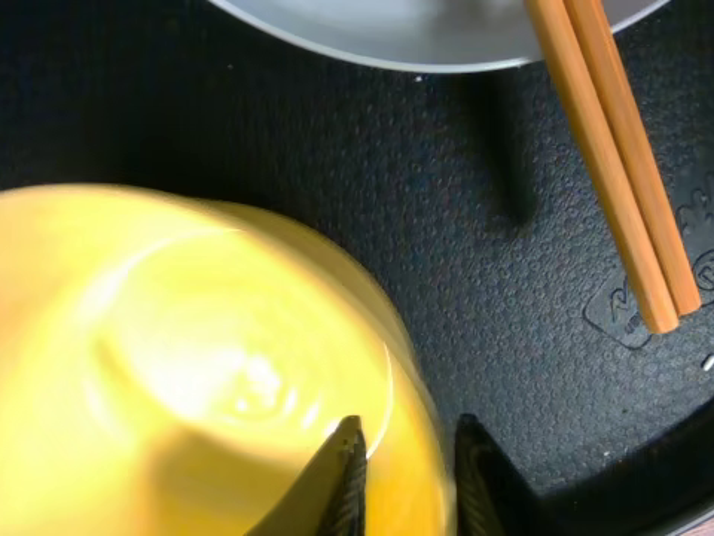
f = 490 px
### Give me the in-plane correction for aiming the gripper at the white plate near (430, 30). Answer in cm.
Right by 0.5cm, up by 7.3cm

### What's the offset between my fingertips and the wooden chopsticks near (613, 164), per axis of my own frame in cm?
Right by 4.5cm, up by 4.6cm, forward by 3.5cm

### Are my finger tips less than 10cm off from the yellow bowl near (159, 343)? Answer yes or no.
Yes

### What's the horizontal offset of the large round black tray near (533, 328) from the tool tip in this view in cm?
Right by 3.9cm

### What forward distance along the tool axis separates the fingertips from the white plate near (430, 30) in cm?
Approx. 6.6cm

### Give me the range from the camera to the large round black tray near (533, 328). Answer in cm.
Approx. 15.4cm

